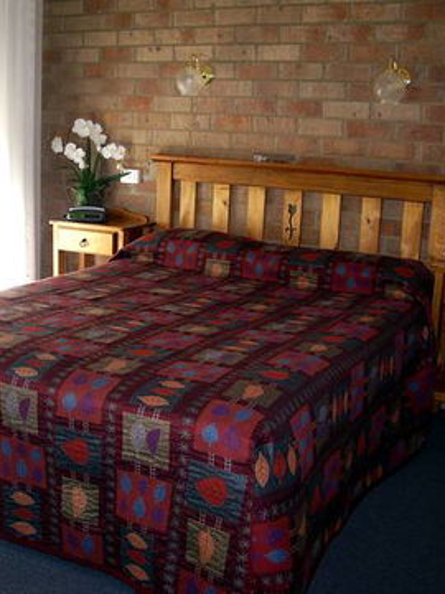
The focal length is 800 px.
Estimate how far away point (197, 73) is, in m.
3.986
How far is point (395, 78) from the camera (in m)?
3.478
